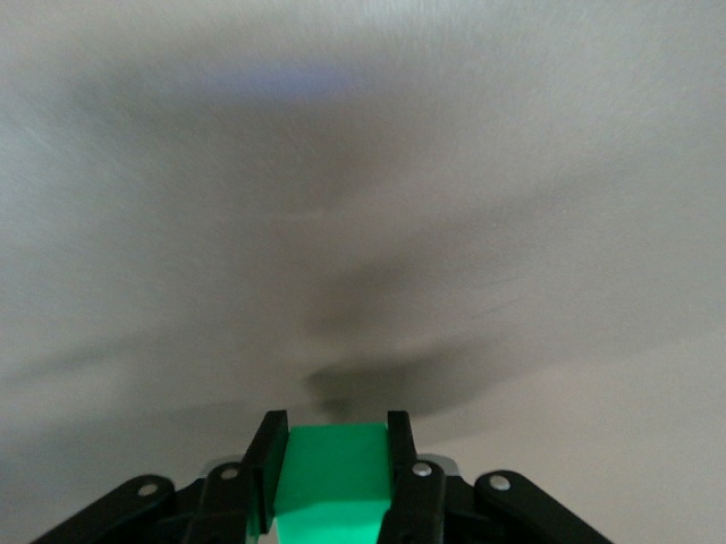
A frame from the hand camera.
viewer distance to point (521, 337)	162 mm
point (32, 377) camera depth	158 mm
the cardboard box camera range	no cardboard box in this image
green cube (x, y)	(335, 470)
